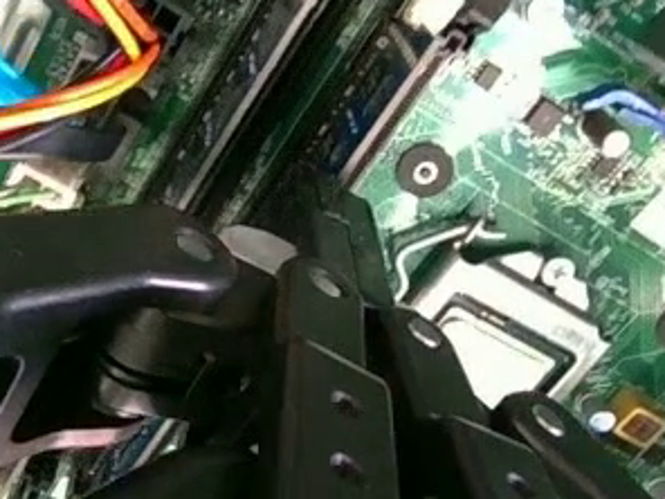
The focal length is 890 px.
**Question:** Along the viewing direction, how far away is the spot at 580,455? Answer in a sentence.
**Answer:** The spot at 580,455 has a depth from the camera of 12.0 cm.

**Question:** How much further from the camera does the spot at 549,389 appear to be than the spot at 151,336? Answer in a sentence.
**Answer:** Subtracting the depth of the spot at 151,336 from that of the spot at 549,389 gives 10.1 cm.

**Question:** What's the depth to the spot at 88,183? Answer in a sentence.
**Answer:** Seen from the camera, the spot at 88,183 lies at a depth of 17.9 cm.

